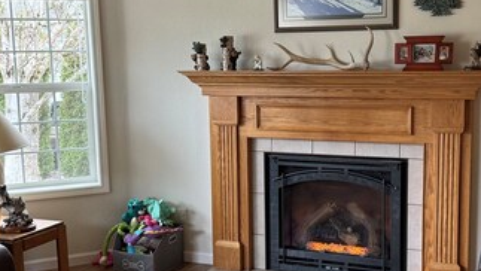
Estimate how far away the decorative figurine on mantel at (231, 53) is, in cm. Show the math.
Edge pixels: (229, 35), (232, 71)
Physical size ≈ 23.6 cm
Apparent size = sqrt((232 - 229)^2 + (71 - 35)^2) = 36 px
Focal length ≈ 610 px
Depth = focal length * physical size / apparent size = 610 * 23.6 / 36 = 399.9 cm
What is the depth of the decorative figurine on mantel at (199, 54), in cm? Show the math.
Edge pixels: (197, 41), (201, 70)
Physical size ≈ 19.6 cm
Apparent size = sqrt((201 - 197)^2 + (70 - 41)^2) = 29 px
Depth = focal length * physical size / apparent size = 610 * 19.6 / 29 = 412.3 cm
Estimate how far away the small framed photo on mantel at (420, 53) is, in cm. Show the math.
Edge pixels: (394, 53), (453, 53)
Physical size ≈ 34.7 cm
Apparent size = 453 - 394 = 59 px
Depth = focal length * physical size / apparent size = 610 * 34.7 / 59 = 358.8 cm
